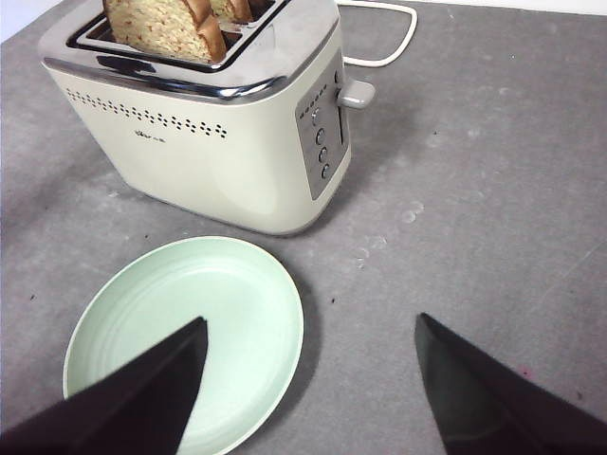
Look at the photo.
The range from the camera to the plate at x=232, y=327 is 0.38 m.
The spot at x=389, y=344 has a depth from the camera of 0.35 m.
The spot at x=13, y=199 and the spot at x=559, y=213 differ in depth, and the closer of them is the spot at x=559, y=213.
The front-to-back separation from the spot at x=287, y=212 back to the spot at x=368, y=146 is 0.11 m.
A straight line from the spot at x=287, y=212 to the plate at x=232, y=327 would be 0.11 m long.
